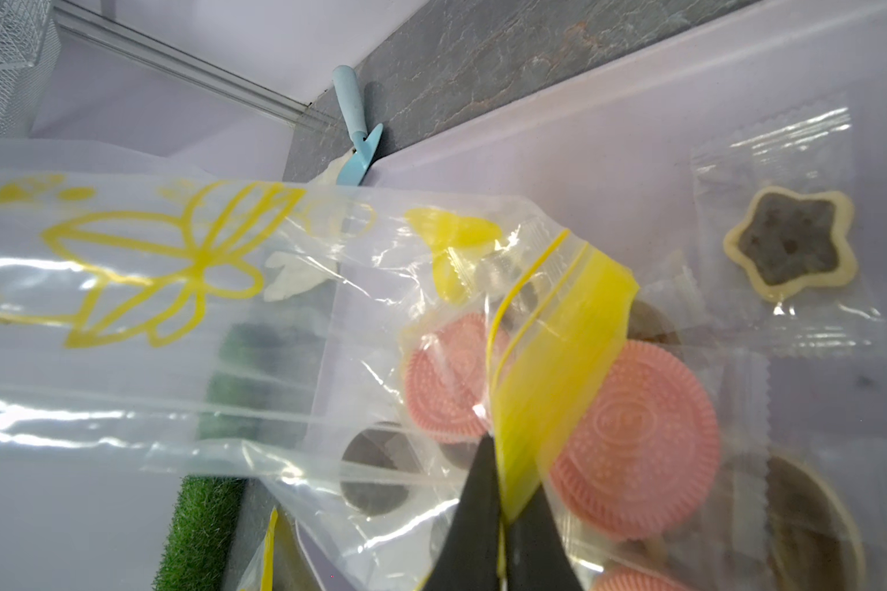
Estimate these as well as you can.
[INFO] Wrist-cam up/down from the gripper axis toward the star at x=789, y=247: up
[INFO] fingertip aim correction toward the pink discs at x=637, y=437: right by 3.4 centimetres, then up by 0.4 centimetres
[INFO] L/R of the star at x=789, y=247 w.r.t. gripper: right
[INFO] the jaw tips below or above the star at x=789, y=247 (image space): below
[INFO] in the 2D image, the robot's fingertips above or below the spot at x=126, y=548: above
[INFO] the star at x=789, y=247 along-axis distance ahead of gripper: 3.3 centimetres
